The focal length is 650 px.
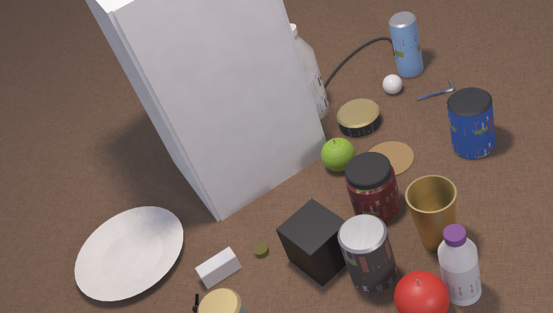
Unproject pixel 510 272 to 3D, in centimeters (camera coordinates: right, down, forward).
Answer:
(34.9, 17.3, 96.7)

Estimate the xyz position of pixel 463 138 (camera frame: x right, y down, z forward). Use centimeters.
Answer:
(32.1, -3.1, 111.1)

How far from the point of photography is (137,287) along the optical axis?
1.129 m

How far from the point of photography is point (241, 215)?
47.38 inches

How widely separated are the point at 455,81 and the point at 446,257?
52.1 cm

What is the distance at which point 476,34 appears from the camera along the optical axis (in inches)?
54.77

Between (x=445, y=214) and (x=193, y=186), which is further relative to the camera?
(x=193, y=186)

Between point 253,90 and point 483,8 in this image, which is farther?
point 483,8

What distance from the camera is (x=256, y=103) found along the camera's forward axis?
1108mm

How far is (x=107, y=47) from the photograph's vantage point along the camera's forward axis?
1.802 metres

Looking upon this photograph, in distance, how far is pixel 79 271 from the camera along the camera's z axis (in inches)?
46.96

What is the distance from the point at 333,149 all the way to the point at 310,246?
0.792 ft

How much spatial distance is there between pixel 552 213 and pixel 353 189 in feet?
1.027

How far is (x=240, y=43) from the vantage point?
103.1 centimetres

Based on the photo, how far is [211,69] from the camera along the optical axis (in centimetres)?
102.9

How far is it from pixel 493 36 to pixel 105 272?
92.2cm

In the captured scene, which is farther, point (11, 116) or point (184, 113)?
point (11, 116)
